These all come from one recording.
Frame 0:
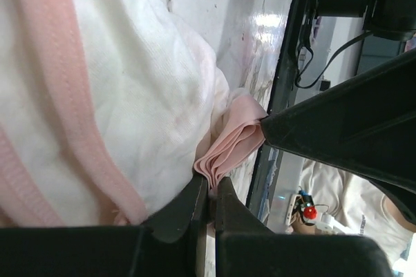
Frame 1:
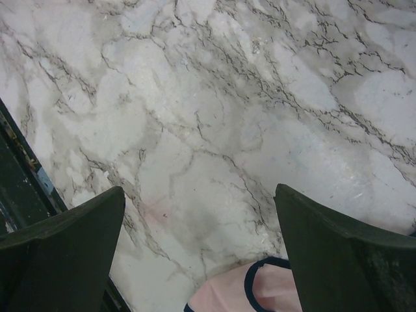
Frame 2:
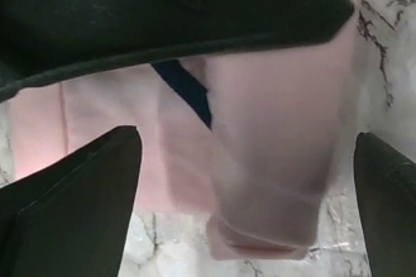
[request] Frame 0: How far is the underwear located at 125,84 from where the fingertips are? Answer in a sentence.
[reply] From the fingertips, the distance to the underwear located at 125,84 comes to 8.4 cm.
